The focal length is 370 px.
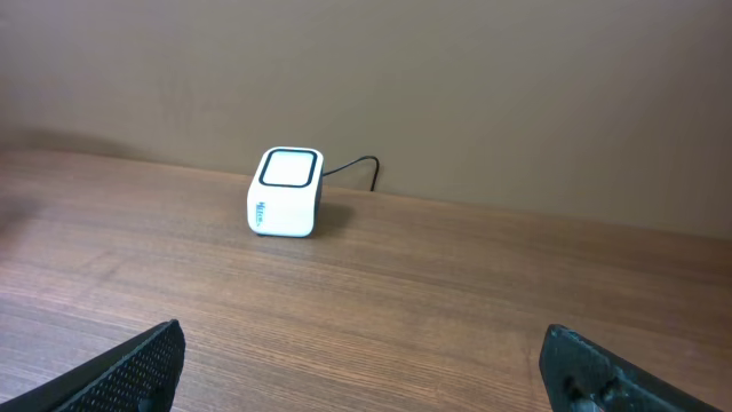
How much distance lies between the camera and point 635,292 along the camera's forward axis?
42.6cm

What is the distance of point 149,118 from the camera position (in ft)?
2.294

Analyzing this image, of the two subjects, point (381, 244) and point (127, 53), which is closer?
point (381, 244)

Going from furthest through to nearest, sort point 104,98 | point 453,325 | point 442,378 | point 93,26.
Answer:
point 104,98 > point 93,26 > point 453,325 > point 442,378

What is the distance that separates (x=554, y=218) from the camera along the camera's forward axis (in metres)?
0.592

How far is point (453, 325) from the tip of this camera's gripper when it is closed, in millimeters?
296

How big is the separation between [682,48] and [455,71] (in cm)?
28.1

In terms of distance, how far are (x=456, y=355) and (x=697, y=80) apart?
48.5cm

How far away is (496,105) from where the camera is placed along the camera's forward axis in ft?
1.803

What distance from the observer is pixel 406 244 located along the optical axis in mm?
498

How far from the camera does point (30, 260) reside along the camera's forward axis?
1.391 ft

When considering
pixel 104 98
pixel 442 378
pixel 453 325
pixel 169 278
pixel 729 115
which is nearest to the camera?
pixel 442 378

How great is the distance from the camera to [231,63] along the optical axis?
0.615 metres

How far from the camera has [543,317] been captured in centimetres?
38.0

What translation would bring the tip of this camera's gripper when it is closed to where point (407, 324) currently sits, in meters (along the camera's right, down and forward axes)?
(0.045, 0.082, 0.268)

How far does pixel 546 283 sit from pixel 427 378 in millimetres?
212

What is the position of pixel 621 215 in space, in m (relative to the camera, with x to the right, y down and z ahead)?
(0.406, 0.017, 0.576)

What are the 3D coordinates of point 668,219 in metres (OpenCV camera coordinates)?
(0.468, 0.021, 0.561)

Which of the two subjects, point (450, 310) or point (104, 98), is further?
point (104, 98)

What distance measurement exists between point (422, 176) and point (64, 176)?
24.71 inches

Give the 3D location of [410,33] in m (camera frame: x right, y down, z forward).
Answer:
(0.069, -0.248, 0.535)

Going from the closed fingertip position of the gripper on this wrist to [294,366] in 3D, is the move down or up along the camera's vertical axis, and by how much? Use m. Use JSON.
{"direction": "down", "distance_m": 0.101}

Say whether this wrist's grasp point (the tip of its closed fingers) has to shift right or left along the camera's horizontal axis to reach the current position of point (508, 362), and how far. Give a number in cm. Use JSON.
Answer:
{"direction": "right", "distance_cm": 12.9}

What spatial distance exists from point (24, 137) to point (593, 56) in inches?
42.54

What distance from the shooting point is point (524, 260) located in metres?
0.477

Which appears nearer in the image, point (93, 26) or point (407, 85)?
point (407, 85)

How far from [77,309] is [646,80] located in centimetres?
72.5
